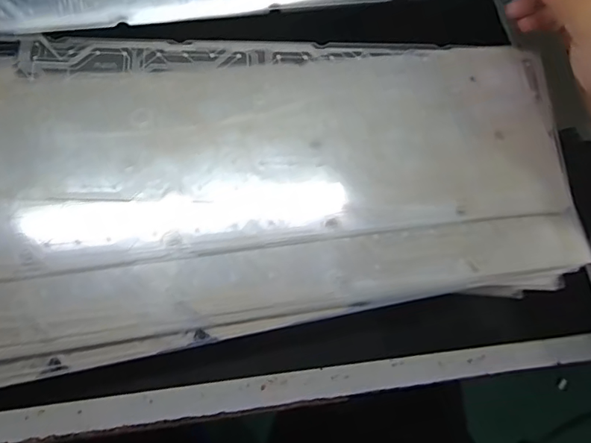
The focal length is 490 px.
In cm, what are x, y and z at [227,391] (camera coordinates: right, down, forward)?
(-4.9, 11.4, 34.3)

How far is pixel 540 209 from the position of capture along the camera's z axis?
1.164ft

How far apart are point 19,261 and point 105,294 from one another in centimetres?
5.7

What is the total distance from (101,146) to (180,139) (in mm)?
53

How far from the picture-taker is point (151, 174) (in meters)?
0.307

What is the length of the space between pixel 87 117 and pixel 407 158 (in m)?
0.218

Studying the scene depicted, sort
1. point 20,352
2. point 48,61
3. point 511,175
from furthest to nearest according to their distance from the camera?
point 511,175, point 48,61, point 20,352

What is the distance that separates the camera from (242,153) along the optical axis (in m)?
0.321

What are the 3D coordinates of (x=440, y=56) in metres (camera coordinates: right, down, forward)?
(0.101, -0.120, 0.364)

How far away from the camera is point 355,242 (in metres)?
0.326

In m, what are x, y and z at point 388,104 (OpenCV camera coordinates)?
(0.062, -0.083, 0.352)

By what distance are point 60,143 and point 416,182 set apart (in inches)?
9.37

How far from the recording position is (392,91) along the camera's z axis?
0.354 m

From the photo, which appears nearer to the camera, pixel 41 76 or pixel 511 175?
pixel 41 76

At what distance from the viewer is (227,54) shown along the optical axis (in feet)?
1.113

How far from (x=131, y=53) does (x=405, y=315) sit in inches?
10.88

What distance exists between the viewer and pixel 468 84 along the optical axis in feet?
1.206

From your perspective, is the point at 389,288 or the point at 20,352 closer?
the point at 20,352

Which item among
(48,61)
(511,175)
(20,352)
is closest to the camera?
(20,352)

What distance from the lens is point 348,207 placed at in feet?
1.075

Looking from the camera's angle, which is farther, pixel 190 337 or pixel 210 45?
pixel 210 45

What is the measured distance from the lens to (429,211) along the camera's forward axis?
340mm

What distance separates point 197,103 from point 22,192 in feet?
0.423
